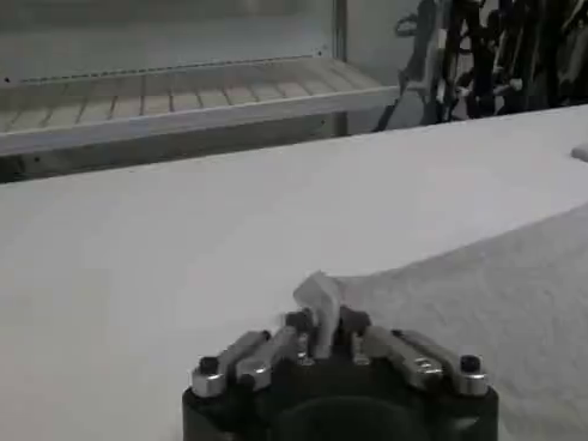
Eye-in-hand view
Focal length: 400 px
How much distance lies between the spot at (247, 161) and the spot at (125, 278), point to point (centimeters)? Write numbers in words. Nineteen centimetres
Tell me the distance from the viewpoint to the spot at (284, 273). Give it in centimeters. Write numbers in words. Twenty-seven centimetres
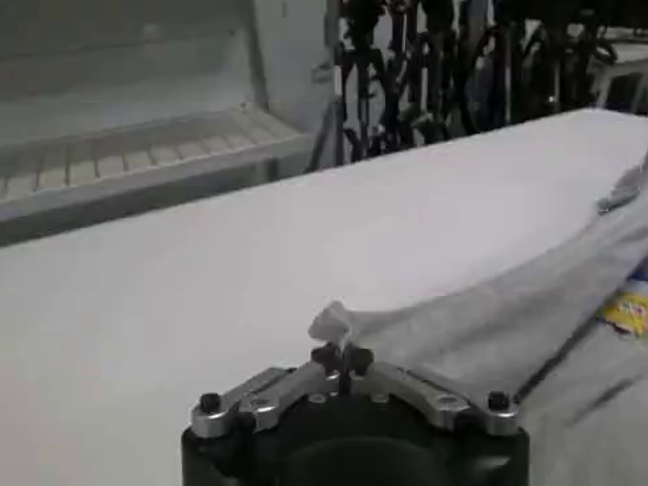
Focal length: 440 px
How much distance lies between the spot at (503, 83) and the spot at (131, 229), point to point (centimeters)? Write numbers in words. One hundred thirty centimetres
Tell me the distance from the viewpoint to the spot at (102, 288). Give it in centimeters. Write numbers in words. Forty-two centimetres
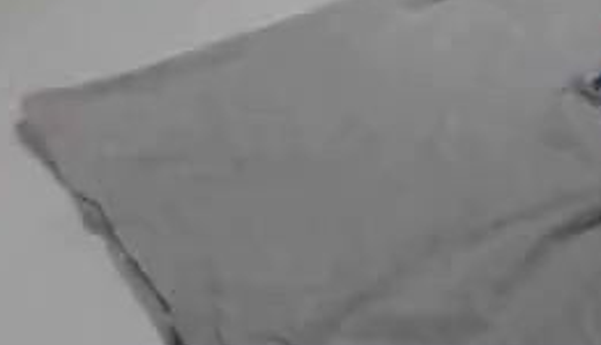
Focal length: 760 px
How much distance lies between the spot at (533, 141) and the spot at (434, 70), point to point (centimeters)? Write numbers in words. Nine centimetres
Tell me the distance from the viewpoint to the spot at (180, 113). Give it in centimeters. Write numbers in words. Forty-six centimetres
